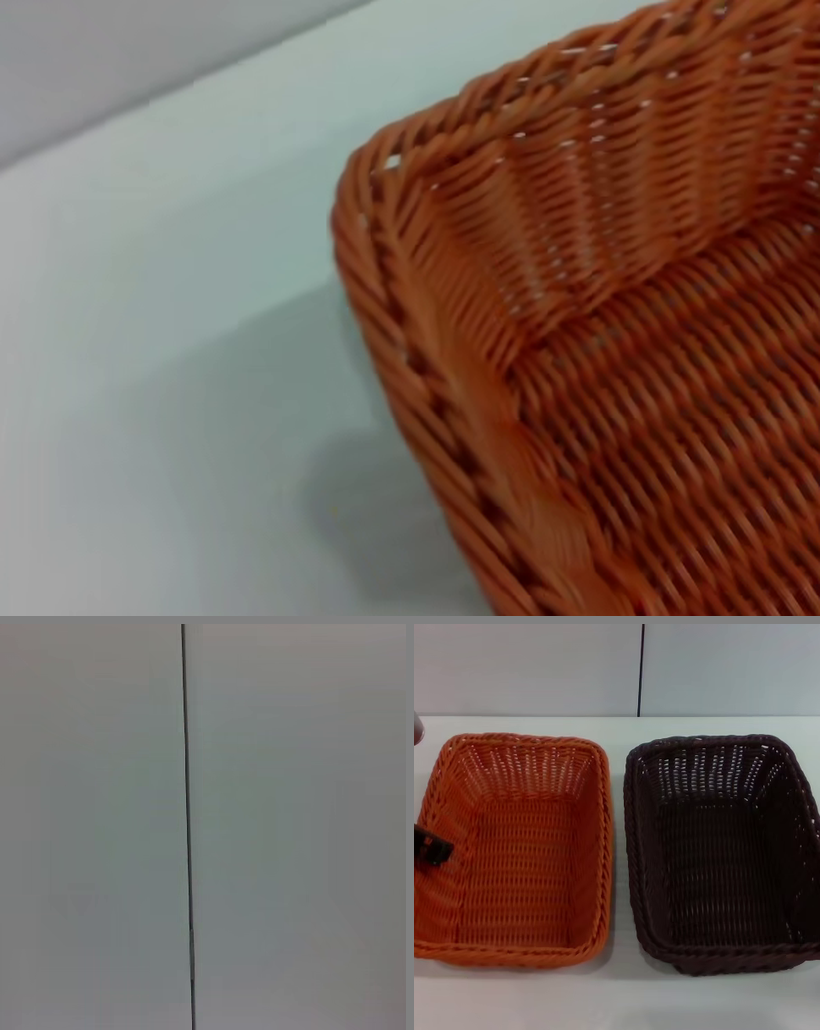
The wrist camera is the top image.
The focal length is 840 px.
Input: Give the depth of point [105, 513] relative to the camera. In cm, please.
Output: 38.3
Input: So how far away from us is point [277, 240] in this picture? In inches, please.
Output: 17.3
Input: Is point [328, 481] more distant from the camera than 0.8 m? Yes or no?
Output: no
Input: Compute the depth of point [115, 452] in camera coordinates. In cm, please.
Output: 39.7
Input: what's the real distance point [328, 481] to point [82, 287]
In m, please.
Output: 0.173
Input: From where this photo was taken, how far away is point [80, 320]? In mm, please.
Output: 433
